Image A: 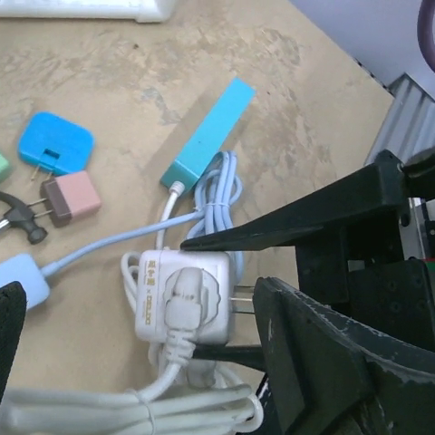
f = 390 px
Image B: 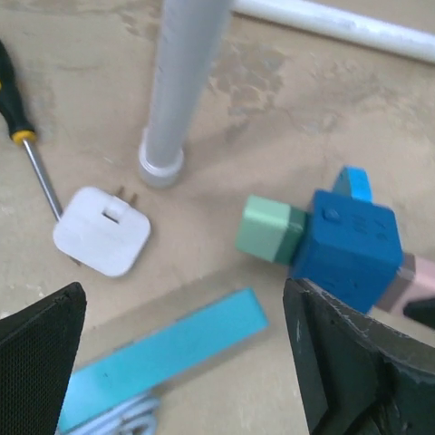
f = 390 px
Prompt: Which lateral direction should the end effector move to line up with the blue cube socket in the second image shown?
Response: Right.

